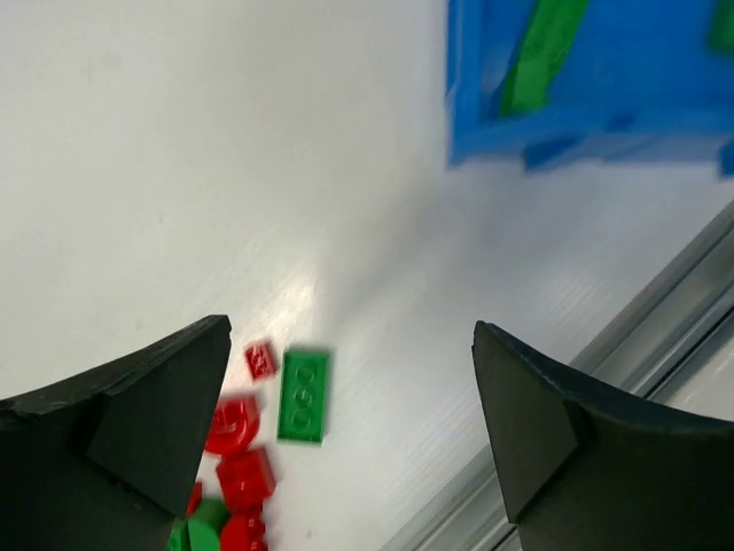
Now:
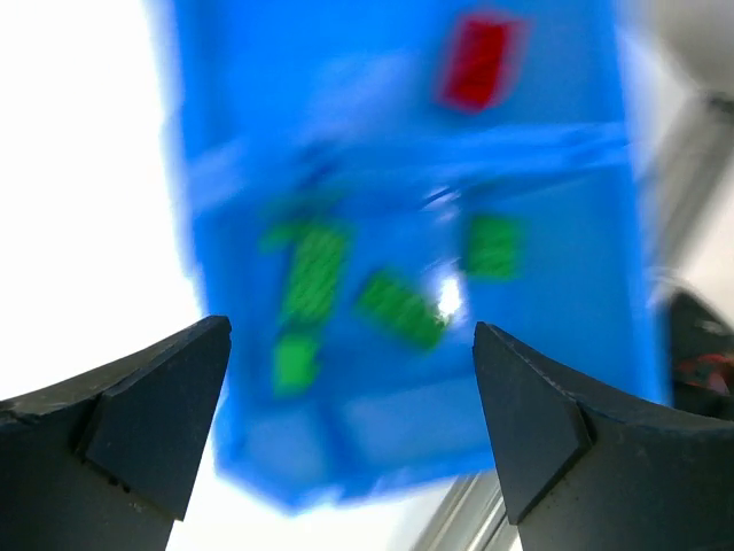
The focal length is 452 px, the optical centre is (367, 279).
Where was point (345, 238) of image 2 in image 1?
out of view
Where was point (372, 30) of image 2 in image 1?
out of view
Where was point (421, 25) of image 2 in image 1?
out of view
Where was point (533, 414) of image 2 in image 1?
on the gripper
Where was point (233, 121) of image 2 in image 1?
out of view
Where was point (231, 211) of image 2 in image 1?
out of view
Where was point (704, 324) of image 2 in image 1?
out of view
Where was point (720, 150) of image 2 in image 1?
out of view
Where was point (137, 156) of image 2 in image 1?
out of view
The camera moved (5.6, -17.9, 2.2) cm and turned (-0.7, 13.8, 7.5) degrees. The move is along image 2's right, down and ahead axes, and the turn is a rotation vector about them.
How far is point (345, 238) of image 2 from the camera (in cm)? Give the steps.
Same point in image 1: out of view, so can't triangulate
Depth by eye ≈ 29.5 cm
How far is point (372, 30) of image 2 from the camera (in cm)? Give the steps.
Same point in image 1: out of view, so can't triangulate
Depth by eye ≈ 30.2 cm
